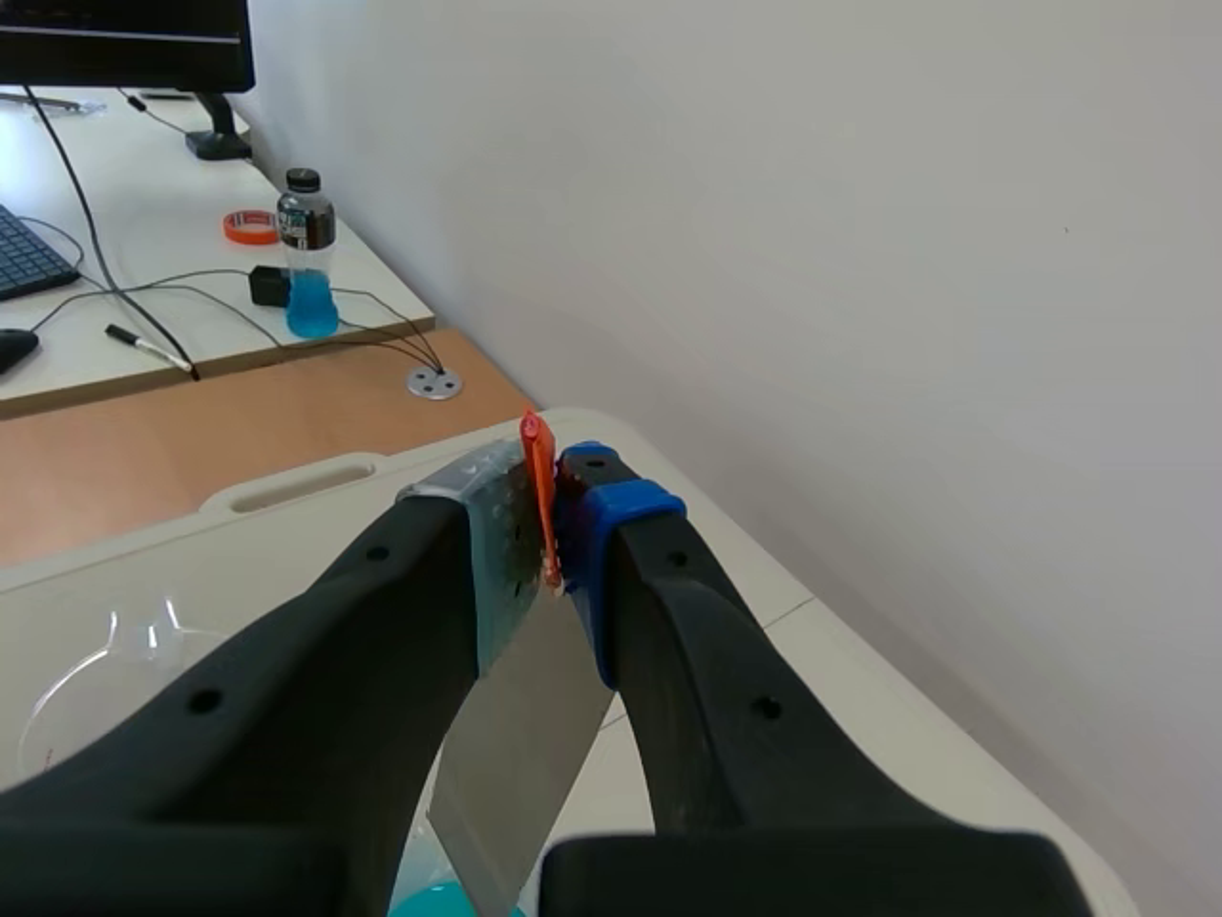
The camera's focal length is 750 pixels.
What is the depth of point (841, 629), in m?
0.523
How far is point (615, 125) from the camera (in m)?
0.752
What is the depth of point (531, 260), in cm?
93.1
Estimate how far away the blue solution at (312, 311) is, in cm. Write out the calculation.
Physical span: about 8.7 cm
Endpoints: (312, 272), (312, 337)
Span in the image = 337 - 272 = 65 px
Distance from the camera = focal length * physical span / span in the image = 750 * 8.7 / 65 = 100.4 cm
